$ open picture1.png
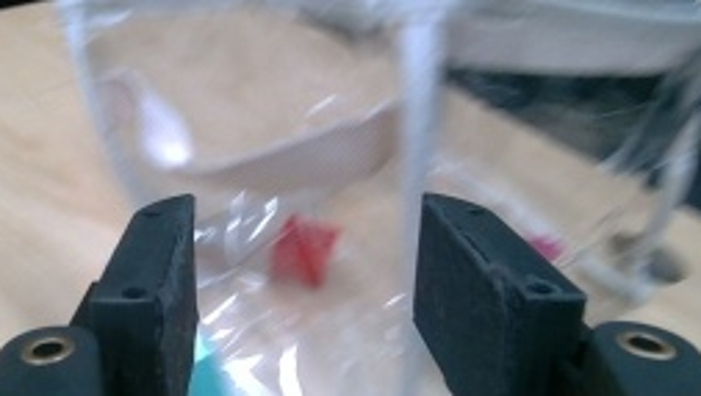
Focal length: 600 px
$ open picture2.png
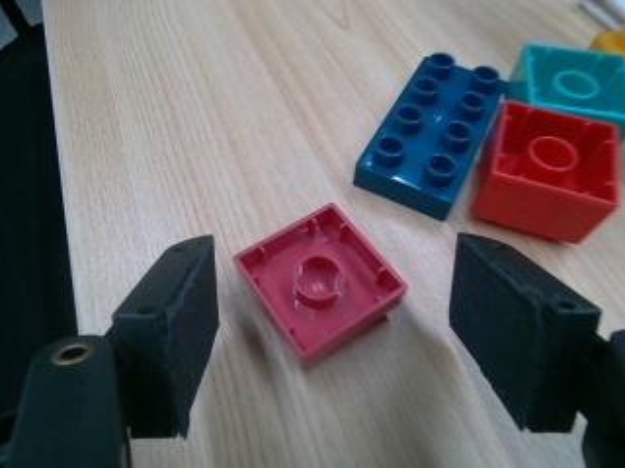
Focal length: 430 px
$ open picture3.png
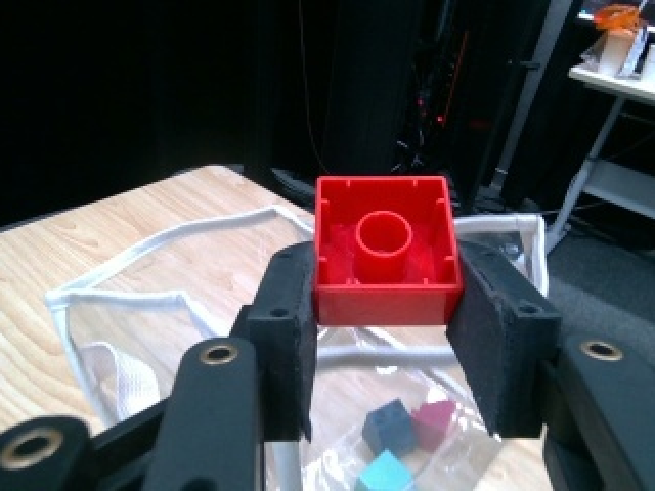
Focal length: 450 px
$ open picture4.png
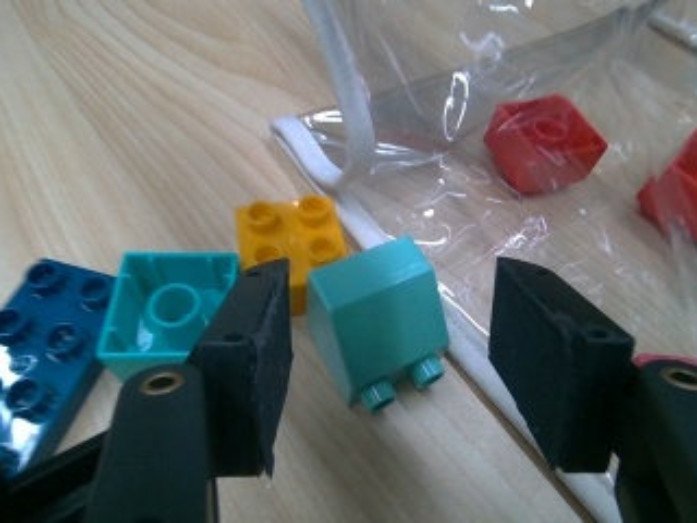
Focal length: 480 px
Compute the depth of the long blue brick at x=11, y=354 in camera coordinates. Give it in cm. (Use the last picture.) 12.7
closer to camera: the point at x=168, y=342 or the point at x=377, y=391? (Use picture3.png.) point at x=168, y=342
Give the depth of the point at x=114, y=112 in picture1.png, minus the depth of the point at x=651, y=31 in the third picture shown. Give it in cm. -110.8
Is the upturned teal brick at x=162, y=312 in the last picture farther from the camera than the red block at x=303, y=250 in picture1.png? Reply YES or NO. NO
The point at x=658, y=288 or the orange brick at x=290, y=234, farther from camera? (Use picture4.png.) point at x=658, y=288
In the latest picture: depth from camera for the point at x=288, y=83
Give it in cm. 21.8
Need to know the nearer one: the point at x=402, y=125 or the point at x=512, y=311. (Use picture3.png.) point at x=512, y=311
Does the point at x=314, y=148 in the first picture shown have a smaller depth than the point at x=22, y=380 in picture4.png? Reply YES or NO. NO
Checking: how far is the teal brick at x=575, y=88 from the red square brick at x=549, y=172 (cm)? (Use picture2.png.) 4.3
